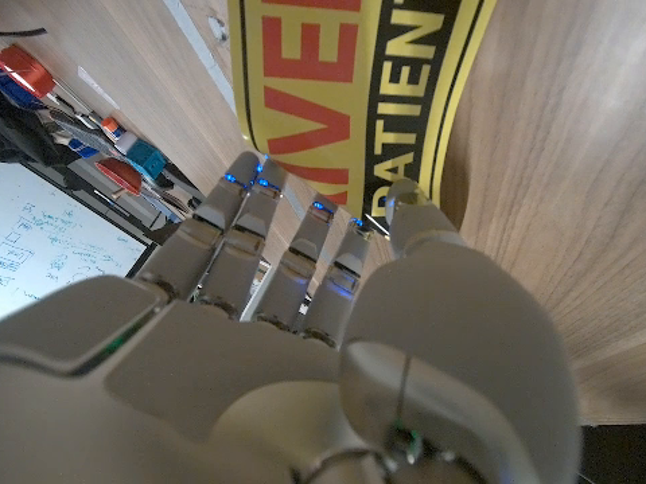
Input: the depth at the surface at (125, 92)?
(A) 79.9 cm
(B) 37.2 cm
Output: B
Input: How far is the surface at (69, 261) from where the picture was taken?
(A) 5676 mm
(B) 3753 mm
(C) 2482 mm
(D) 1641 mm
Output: D
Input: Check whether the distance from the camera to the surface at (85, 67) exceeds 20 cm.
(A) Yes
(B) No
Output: A
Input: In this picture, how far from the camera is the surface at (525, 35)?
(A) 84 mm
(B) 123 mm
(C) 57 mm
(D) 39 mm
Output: B
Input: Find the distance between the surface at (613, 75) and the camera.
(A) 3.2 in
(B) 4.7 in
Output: B
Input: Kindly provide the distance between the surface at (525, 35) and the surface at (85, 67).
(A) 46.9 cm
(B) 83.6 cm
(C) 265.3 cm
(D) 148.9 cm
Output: A
